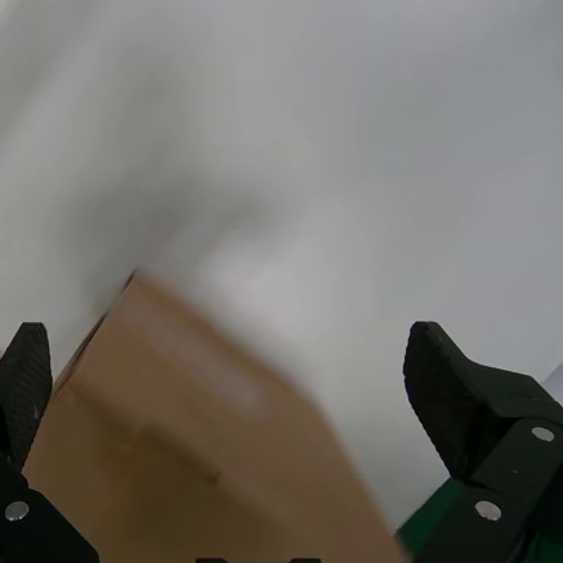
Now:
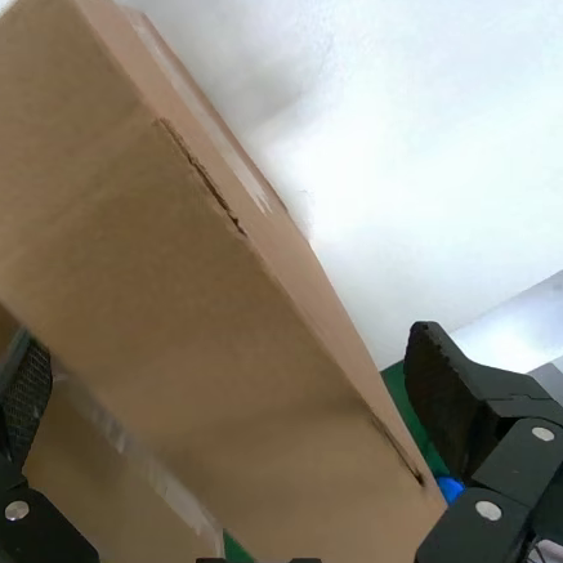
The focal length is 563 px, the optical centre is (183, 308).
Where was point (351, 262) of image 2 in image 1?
[355, 405]
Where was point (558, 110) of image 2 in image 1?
[480, 250]
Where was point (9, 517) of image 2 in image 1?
on the gripper
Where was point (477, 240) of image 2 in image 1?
hidden
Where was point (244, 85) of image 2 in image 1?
[226, 297]
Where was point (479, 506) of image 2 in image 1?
on the gripper
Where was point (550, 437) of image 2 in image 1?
on the gripper
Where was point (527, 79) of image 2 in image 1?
[444, 236]
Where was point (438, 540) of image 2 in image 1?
on the gripper
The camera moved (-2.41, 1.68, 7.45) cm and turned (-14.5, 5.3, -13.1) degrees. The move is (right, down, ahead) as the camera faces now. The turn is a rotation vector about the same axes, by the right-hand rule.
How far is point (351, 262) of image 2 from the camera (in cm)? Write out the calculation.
Same point in image 1: (355, 405)
Lens distortion: small
Without the rotation = (355, 405) rotated by (14.5, -5.3, 13.1) degrees = (288, 291)
Disparity in x = 288 - 351 = -63 px
Pixels from centre = 288 - 183 = 105 px
Depth = (focal length * move right - pixels from centre * move ahead) / disparity = (563 * (-2.41) - 105 * 7.45) / (-63) = (-1356.83 - 782.25) / (-63) = -2139.08 / (-63) = 34.0 cm
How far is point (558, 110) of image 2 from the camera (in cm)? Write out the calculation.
Same point in image 1: (480, 250)
Lens distortion: small
Without the rotation = (480, 250) rotated by (14.5, -5.3, 13.1) degrees = (449, 171)
Disparity in x = 449 - 558 = -109 px
Pixels from centre = 449 - 183 = 266 px
Depth = (focal length * move right - pixels from centre * move ahead) / disparity = (563 * (-2.41) - 266 * 7.45) / (-109) = (-1356.83 - 1981.7) / (-109) = -3338.53 / (-109) = 30.6 cm
